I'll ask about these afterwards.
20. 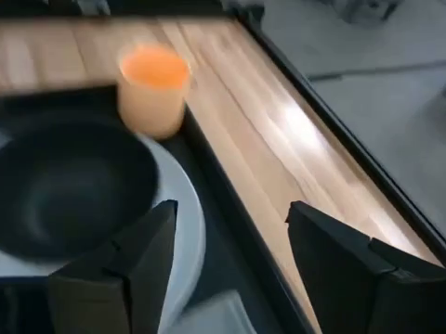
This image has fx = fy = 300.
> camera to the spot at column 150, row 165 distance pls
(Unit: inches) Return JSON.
{"estimate_in": 11.4}
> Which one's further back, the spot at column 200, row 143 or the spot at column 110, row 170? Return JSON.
{"estimate": "spot at column 200, row 143"}
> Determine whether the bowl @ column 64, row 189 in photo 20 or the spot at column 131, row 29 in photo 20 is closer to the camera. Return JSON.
{"estimate": "bowl @ column 64, row 189 in photo 20"}
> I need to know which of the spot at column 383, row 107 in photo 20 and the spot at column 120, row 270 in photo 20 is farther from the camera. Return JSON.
{"estimate": "spot at column 383, row 107 in photo 20"}
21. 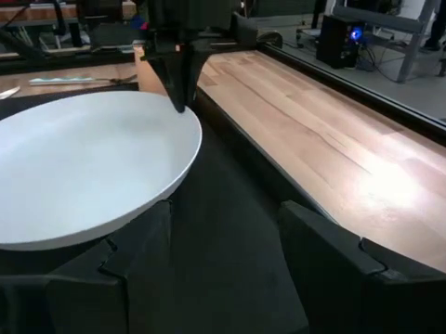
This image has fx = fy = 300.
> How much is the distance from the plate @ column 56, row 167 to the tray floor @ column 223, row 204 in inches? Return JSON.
{"estimate_in": 7.3}
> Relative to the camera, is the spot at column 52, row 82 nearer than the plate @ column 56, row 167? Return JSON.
{"estimate": false}
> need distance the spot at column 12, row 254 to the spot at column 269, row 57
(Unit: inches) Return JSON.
{"estimate_in": 25.3}
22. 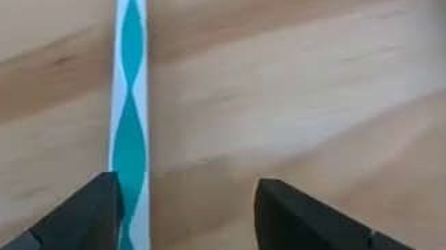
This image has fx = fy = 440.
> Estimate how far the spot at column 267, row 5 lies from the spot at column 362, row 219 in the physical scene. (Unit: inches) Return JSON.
{"estimate_in": 2.4}
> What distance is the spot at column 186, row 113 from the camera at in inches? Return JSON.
{"estimate_in": 4.6}
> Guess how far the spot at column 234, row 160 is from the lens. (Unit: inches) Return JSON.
{"estimate_in": 4.7}
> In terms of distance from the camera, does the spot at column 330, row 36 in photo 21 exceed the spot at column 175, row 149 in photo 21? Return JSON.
{"estimate": true}
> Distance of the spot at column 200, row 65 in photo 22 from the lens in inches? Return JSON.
{"estimate_in": 4.6}
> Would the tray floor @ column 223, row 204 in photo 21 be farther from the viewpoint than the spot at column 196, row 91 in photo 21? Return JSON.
{"estimate": false}
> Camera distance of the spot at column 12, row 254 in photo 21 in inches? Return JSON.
{"estimate_in": 8.9}
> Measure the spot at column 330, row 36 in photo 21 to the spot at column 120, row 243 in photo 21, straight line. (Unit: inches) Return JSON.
{"estimate_in": 148.8}
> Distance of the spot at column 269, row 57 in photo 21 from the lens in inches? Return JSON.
{"estimate_in": 27.9}
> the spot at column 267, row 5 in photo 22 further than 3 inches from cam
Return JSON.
{"estimate": true}
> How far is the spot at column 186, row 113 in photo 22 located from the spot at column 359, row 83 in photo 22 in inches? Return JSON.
{"estimate_in": 1.8}
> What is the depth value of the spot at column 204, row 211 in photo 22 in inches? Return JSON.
{"estimate_in": 4.7}
